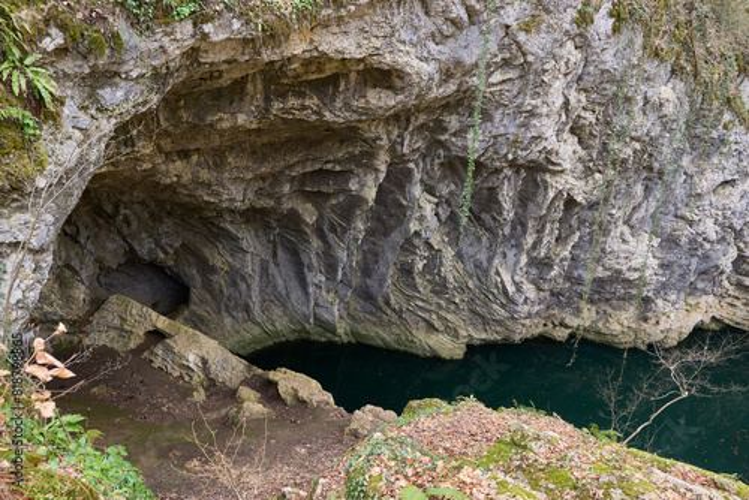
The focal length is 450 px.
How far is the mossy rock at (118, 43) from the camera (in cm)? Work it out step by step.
Edges: (115, 30), (120, 54)
True size ≈ 31.6 cm
Size in pixels = √((120 - 115)² + (54 - 30)²) = 25 px
Depth = focal length · true size / size in pixels = 450 · 31.6 / 25 = 568.8 cm
